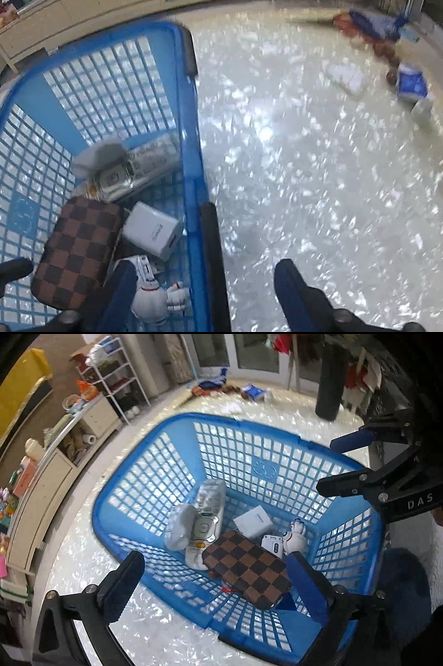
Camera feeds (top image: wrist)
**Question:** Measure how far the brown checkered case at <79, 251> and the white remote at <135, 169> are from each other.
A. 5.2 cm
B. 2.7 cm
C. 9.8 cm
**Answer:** C

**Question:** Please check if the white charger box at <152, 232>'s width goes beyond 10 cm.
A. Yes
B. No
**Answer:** B

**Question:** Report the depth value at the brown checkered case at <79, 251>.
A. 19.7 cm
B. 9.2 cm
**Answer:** A

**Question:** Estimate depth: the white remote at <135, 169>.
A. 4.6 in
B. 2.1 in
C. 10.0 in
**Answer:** C

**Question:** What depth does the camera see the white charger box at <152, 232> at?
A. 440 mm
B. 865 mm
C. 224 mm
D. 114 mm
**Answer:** C

